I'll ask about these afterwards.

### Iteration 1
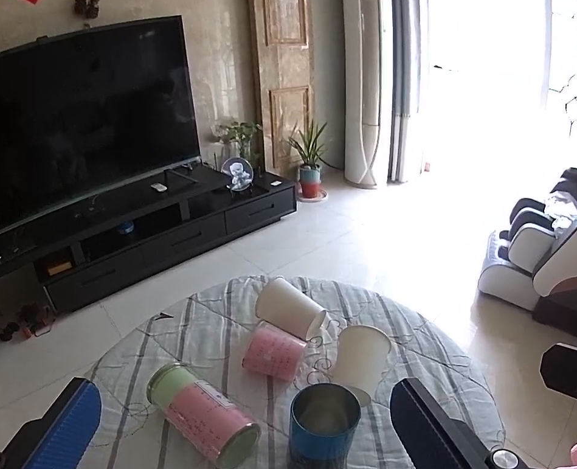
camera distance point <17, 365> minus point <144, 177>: -62.0 cm.
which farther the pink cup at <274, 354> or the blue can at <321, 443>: The pink cup.
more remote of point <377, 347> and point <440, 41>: Point <440, 41>.
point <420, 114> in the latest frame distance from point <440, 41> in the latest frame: 98.1 cm.
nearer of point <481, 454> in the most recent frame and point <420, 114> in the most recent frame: Point <481, 454> in the most recent frame.

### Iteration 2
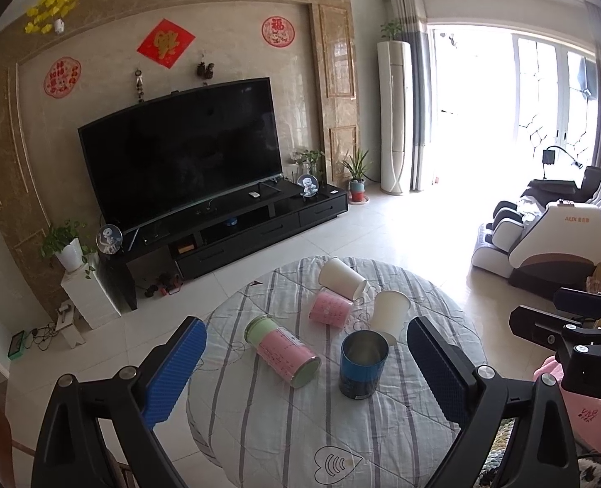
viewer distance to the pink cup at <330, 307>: 47.0 cm.
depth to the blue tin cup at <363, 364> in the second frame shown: 33.1 cm.
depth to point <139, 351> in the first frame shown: 51.4 cm.
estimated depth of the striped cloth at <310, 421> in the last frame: 32.9 cm.
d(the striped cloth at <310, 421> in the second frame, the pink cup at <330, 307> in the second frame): 21.5 cm.
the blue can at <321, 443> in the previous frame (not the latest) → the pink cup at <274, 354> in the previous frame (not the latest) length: 16.9 cm.
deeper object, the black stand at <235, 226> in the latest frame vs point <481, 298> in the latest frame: The black stand at <235, 226> in the latest frame.
